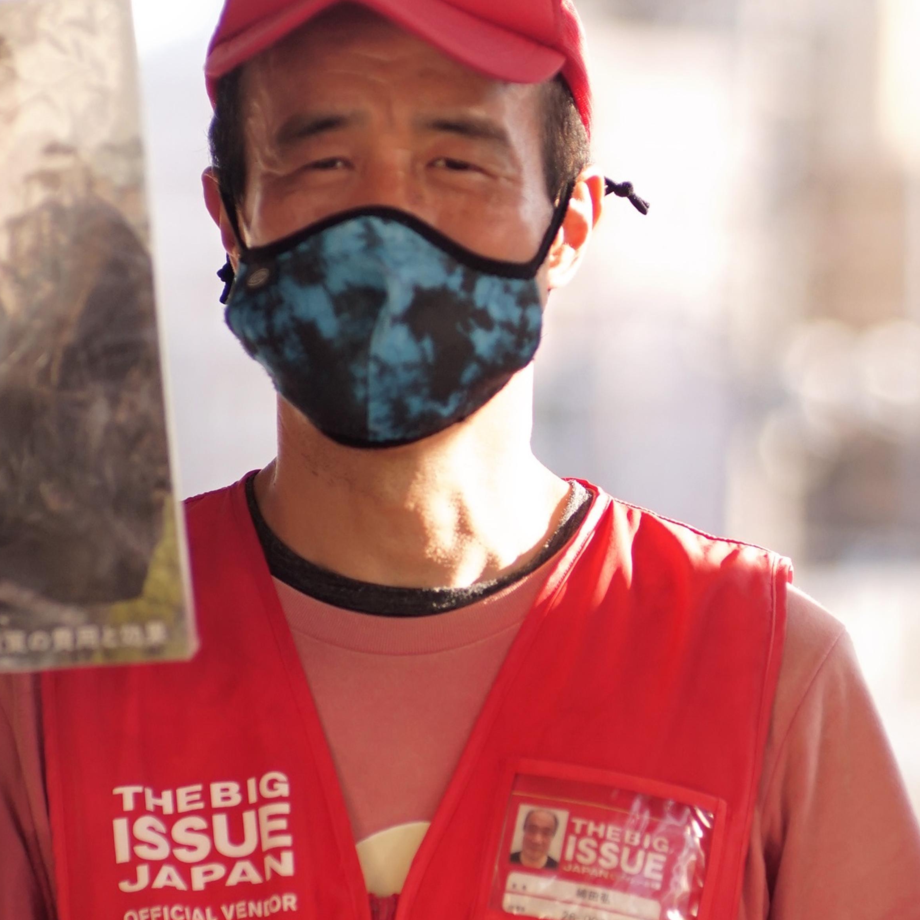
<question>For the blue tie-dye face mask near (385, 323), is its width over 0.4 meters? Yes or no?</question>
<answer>no</answer>
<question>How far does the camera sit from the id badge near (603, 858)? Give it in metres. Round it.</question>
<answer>Along the camera's viewing axis, the id badge near (603, 858) is 1.2 meters out.</answer>
